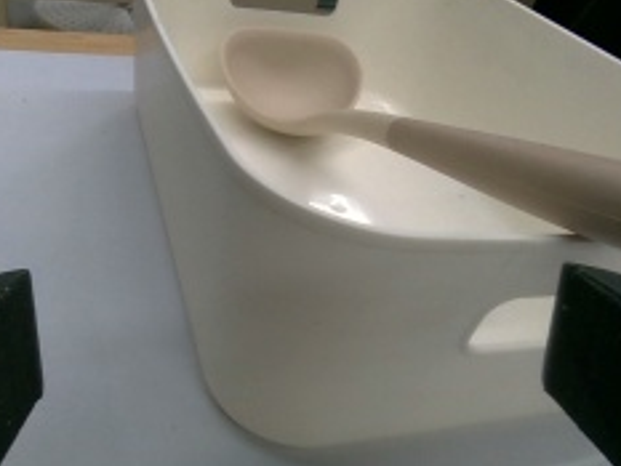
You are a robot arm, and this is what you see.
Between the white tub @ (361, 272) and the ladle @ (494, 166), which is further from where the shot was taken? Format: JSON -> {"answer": "ladle"}
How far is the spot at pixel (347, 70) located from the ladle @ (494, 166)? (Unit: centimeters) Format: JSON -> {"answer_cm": 21.6}
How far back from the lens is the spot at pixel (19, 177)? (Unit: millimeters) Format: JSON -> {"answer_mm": 257}
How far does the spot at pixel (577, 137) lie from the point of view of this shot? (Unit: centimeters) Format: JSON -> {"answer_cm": 29.0}
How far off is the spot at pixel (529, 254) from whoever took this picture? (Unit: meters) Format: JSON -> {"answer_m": 0.137}
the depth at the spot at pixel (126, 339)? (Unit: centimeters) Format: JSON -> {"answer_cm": 20.1}
